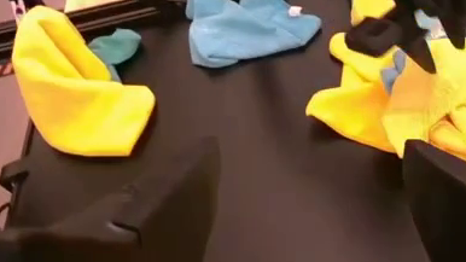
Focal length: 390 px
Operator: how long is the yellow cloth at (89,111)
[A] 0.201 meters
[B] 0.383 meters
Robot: A
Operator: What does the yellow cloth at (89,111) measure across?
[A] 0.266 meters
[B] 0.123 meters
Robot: B
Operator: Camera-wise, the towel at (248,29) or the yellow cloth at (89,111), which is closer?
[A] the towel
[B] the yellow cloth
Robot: B
